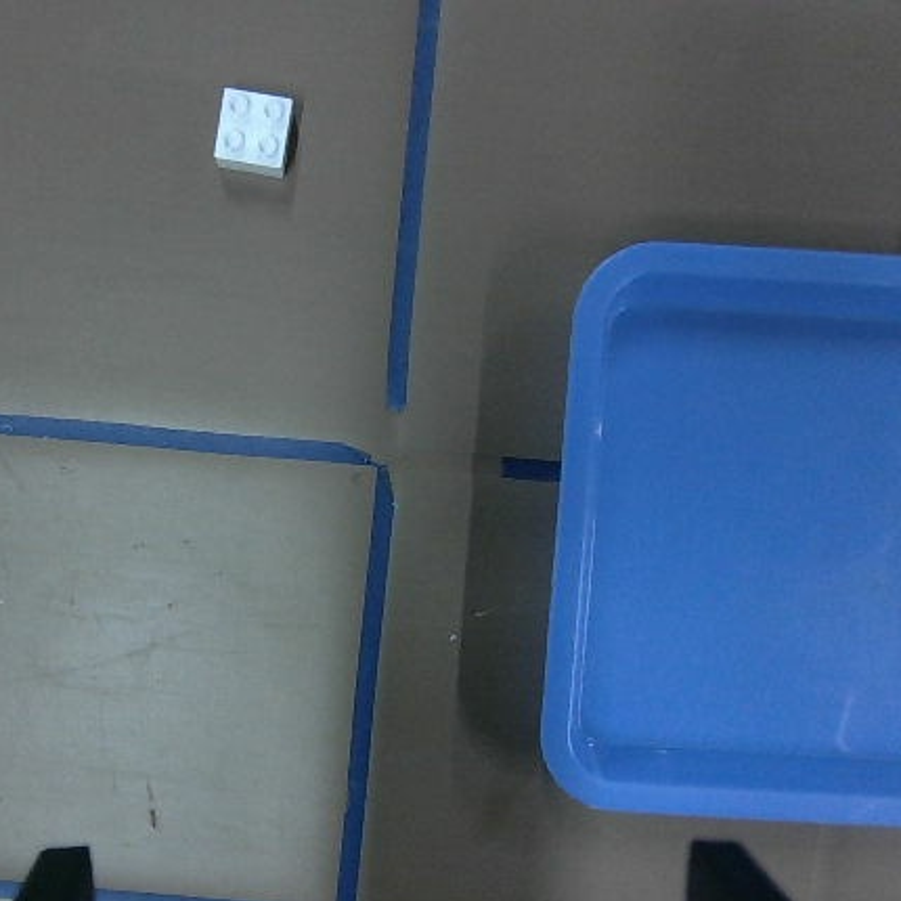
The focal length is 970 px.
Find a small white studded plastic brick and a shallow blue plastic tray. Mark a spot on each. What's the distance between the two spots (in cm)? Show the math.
Small white studded plastic brick: at (256, 120), depth ≈ 40.8 cm
Shallow blue plastic tray: at (767, 638), depth ≈ 43.1 cm
Gap in the image plane ≈ 31.5 cm
Depth gap = 43.1 − 40.8 = 2.3 cm
Total distance = √(gap in the image plane² + depth gap²) = √(31.5² + 2.3²) = 31.6 cm
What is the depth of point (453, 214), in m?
0.416
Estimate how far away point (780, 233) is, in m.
0.415
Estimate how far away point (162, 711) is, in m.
0.442
